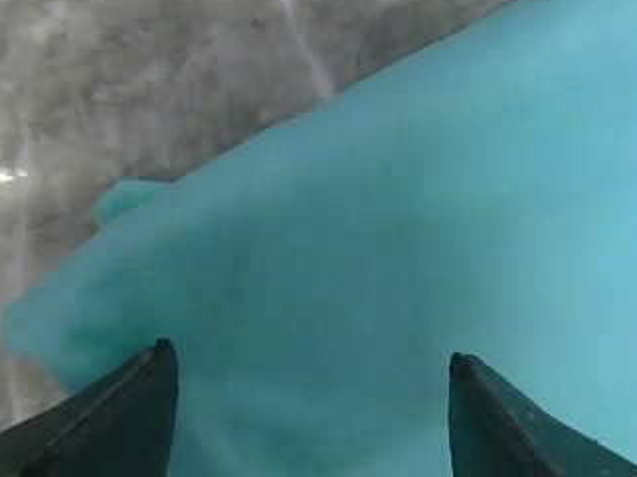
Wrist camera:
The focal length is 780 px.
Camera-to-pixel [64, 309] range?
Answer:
149 millimeters
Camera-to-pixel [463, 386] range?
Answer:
134 millimeters
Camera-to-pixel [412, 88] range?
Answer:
160 millimeters
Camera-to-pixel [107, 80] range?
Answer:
167 millimeters
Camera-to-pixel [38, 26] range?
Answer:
162 millimeters
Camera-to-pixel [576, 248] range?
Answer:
177 millimeters
